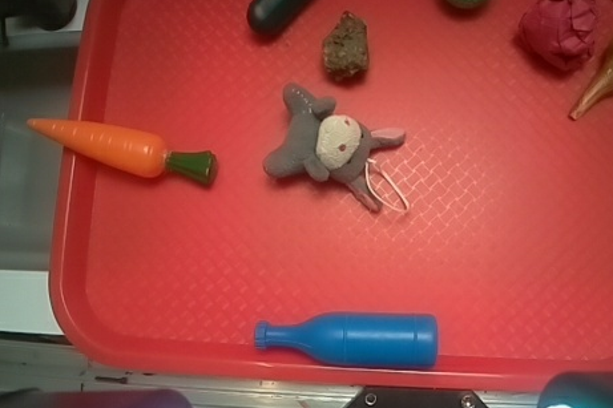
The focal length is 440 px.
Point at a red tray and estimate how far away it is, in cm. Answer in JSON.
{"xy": [525, 275], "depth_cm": 28.7}
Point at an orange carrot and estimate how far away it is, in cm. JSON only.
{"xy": [120, 149], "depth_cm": 27.8}
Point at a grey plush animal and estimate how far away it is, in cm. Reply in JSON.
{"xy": [331, 149], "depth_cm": 25.9}
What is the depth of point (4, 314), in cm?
29.6
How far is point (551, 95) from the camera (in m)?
0.297
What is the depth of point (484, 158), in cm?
29.5
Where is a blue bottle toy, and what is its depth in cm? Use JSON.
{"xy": [350, 336], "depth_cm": 25.8}
